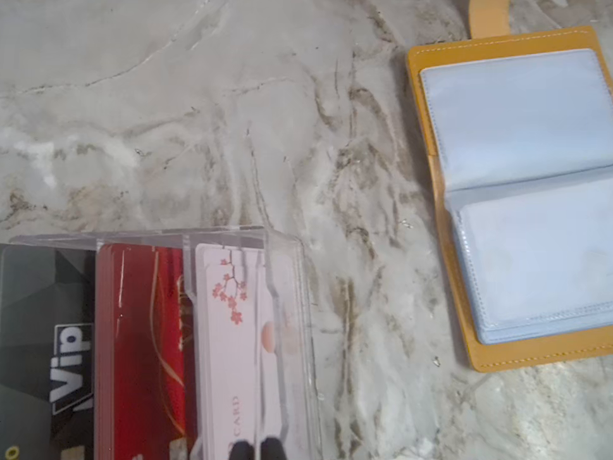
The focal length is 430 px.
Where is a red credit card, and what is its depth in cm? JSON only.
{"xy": [151, 367], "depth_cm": 16.4}
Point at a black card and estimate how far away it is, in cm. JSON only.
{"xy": [33, 393], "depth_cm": 15.1}
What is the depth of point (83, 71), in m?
0.24
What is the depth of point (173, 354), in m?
0.17
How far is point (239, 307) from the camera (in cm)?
18.0
